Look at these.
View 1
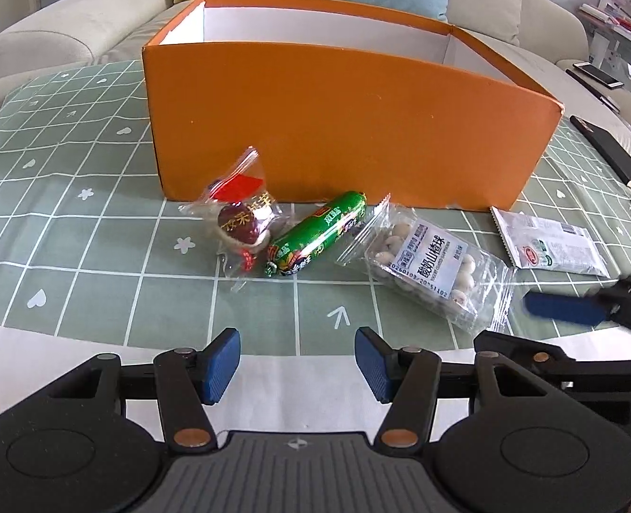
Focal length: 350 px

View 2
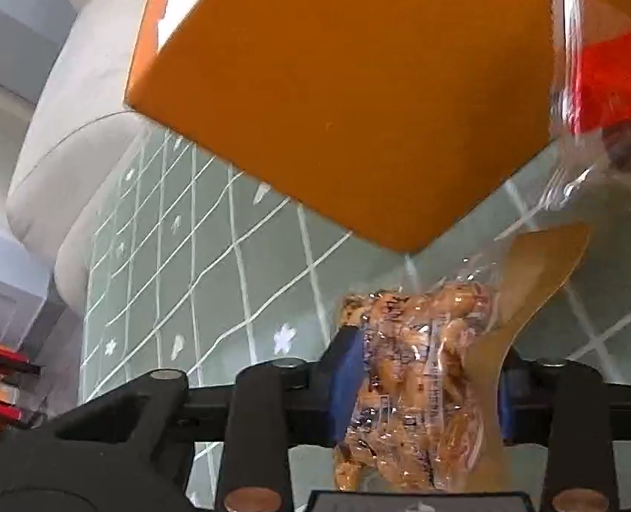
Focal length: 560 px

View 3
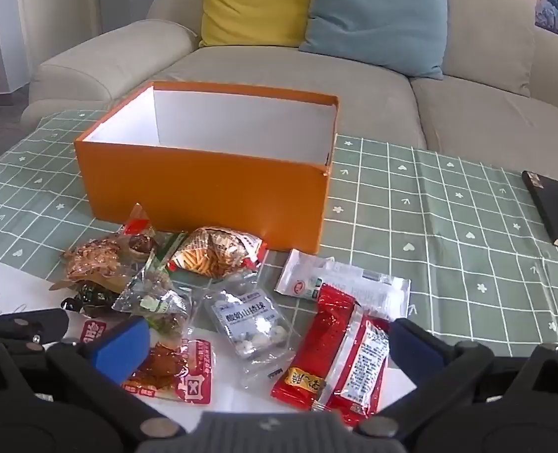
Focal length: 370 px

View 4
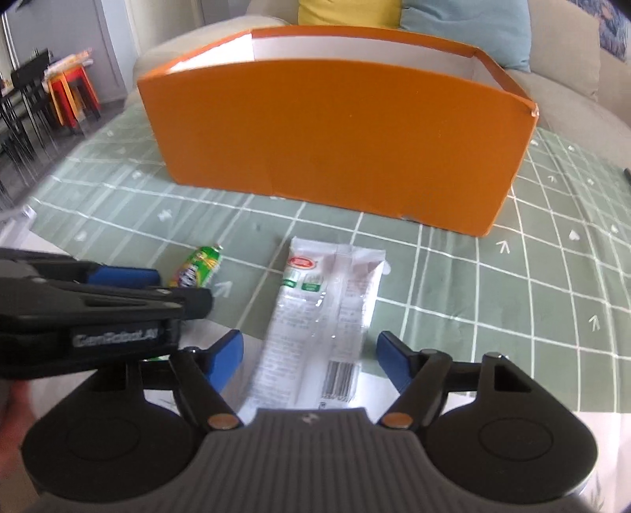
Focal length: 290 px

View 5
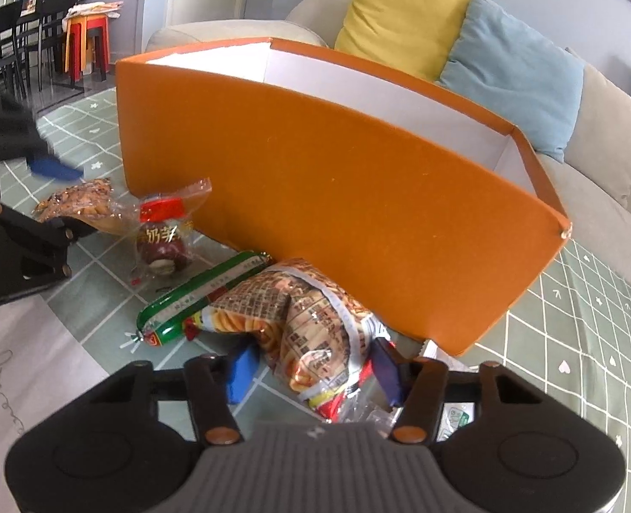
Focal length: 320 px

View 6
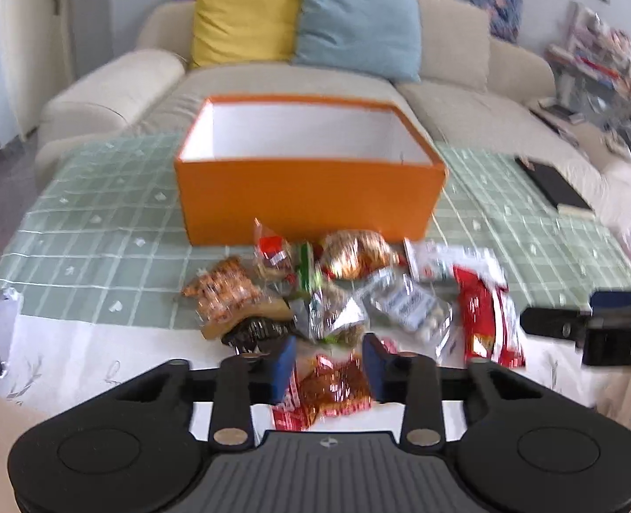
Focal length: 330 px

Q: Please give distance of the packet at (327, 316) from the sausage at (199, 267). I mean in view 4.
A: About 8.7 cm.
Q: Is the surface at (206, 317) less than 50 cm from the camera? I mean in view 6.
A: Yes.
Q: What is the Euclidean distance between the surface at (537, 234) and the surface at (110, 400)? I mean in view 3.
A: About 60.0 cm.
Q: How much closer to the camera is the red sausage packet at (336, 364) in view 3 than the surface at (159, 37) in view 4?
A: 133.4 cm.
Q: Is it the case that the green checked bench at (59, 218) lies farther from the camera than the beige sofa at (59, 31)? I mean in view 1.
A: No.
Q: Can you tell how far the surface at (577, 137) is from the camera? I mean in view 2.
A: About 11.1 cm.
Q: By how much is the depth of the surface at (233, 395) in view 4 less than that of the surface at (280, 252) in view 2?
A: 12.2 cm.
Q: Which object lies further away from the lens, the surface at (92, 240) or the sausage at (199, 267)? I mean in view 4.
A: The surface at (92, 240).
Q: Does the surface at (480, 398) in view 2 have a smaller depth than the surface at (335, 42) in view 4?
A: Yes.
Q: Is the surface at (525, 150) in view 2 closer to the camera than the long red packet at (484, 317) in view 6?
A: Yes.
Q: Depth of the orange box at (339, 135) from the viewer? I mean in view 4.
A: About 17.8 cm.
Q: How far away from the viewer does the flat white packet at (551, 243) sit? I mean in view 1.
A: About 25.6 cm.
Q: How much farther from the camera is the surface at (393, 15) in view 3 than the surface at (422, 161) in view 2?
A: 78.7 cm.
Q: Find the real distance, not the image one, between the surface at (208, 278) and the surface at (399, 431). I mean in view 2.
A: About 20.1 cm.
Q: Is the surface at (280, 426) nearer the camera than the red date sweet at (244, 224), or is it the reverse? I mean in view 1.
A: The surface at (280, 426).
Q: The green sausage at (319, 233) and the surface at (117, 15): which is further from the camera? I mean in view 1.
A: The surface at (117, 15).
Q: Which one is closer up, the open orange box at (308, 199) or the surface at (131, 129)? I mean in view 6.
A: The open orange box at (308, 199).
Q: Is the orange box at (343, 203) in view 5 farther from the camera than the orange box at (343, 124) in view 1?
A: No.
